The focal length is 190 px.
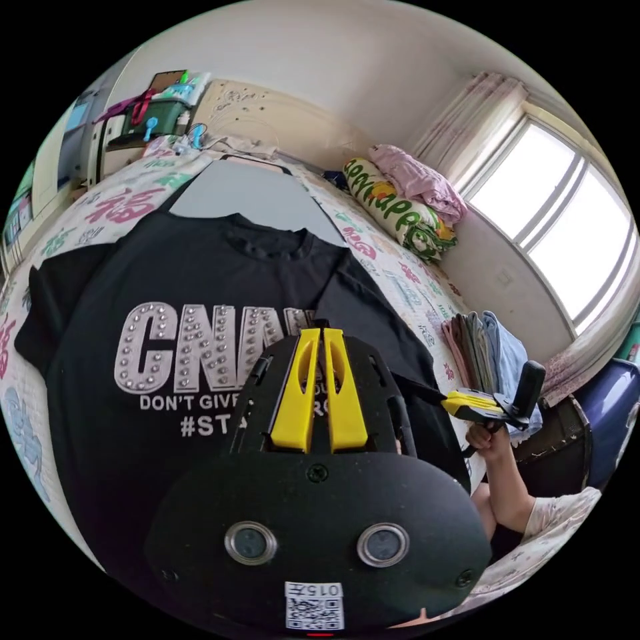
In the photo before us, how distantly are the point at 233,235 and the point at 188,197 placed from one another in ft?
1.104

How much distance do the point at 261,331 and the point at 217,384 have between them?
0.420 ft

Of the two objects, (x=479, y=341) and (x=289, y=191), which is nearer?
(x=479, y=341)

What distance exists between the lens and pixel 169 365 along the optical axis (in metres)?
0.227

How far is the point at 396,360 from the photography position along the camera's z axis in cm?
47.4

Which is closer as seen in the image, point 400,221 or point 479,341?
point 479,341

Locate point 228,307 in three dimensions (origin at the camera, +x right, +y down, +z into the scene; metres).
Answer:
(-0.181, -0.038, 0.335)

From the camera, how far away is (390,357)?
0.470 m

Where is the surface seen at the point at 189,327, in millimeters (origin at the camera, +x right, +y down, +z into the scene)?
(-227, 1, 276)

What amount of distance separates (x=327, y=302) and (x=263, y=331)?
192 millimetres

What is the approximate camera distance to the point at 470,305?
5.435 feet

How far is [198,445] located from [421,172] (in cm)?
223.6

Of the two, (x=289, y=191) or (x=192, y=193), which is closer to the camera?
(x=192, y=193)

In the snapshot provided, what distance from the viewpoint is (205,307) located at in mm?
311

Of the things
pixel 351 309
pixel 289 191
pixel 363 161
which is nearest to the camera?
pixel 351 309

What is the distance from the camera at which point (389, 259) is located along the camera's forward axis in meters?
1.059

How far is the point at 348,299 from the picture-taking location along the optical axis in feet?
1.710

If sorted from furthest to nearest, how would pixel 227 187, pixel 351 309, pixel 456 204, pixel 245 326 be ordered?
pixel 456 204
pixel 227 187
pixel 351 309
pixel 245 326

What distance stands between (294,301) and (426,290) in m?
1.028

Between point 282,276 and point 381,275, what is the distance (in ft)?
1.753

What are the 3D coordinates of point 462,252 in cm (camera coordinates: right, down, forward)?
(158.6, -84.2, 167.0)

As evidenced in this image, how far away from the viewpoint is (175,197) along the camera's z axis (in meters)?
0.475

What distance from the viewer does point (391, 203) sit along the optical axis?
57.12 inches
